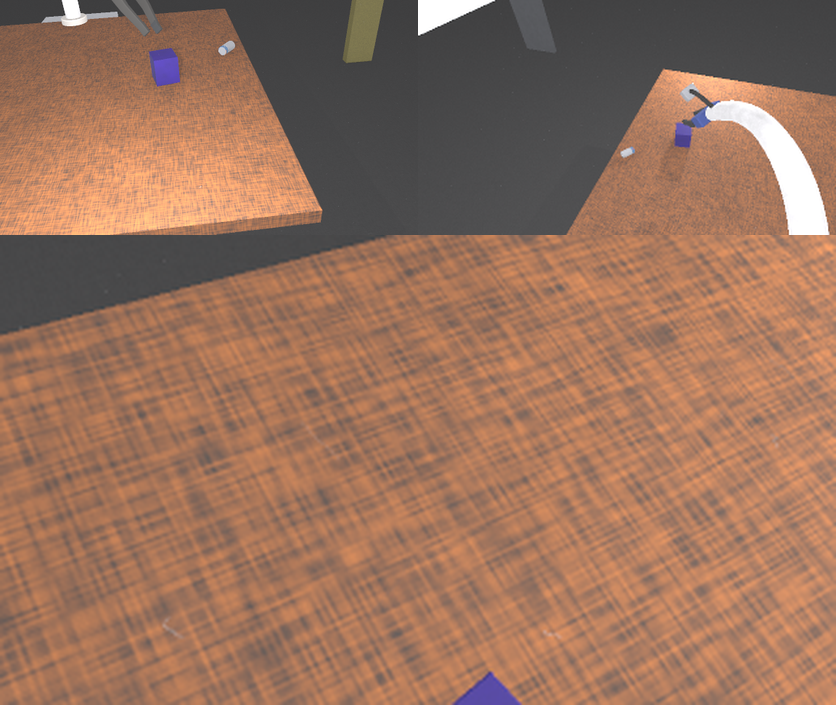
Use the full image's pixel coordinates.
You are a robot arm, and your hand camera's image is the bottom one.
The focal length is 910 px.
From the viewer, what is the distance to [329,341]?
0.34 metres

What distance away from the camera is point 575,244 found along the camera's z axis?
389mm

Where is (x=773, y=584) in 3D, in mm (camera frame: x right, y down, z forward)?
(127, 41, 309)

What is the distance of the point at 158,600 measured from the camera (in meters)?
0.28

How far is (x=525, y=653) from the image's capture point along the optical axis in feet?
0.94

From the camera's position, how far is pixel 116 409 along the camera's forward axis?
0.32m

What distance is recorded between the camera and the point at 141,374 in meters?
0.33

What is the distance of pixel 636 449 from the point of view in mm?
334

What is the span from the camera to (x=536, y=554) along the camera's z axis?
30.5 centimetres

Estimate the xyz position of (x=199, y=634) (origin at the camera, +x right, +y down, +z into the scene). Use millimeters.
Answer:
(-63, 49, 278)

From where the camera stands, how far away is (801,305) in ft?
1.27
